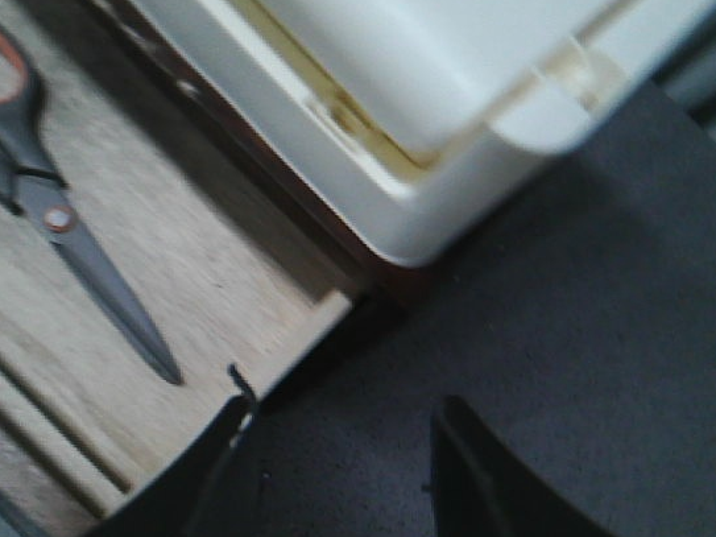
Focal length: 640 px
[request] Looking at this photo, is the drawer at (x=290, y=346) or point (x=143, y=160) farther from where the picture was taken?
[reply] Point (x=143, y=160).
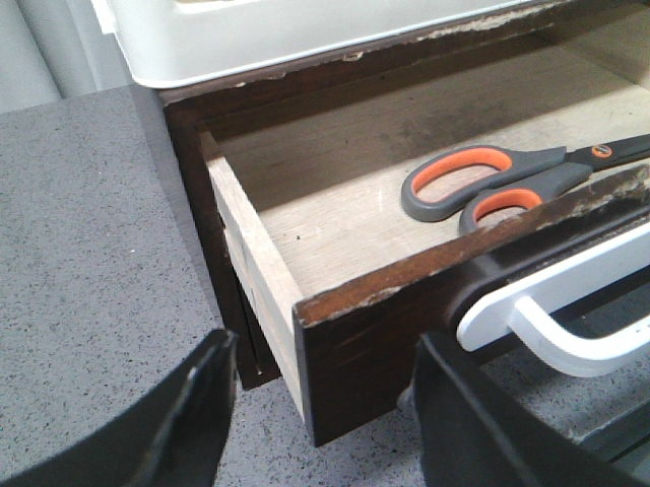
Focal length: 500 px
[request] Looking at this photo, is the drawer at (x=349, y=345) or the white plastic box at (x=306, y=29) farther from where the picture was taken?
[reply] The white plastic box.
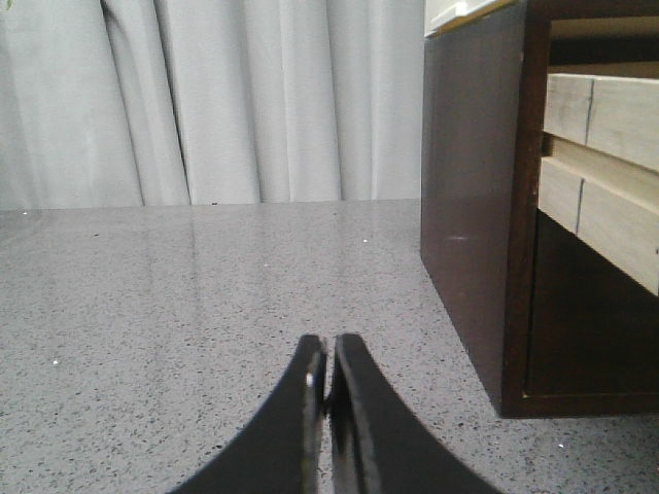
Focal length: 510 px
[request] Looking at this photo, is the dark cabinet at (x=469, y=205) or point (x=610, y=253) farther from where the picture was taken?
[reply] The dark cabinet at (x=469, y=205).
